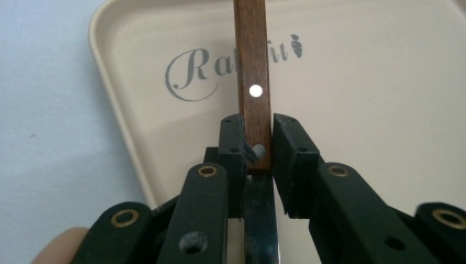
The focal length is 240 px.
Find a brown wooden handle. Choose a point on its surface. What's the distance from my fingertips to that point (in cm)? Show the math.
Where the fingertips would meet: at (254, 136), depth ≈ 11.2 cm
Brown wooden handle: at (246, 48), depth ≈ 9.9 cm
Forward = object depth − fingertip depth = 9.9 − 11.2 = -1.3 cm
Right of the fingertips ≈ -0.4 cm
Down from the fingertips ≈ -3.7 cm
Distance = √(forward² + right² + down²) = √((-1.3)² + (-0.4)² + (-3.7)²) = 3.9 cm
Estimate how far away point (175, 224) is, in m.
0.05
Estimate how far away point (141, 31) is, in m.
0.13
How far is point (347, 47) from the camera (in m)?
0.18
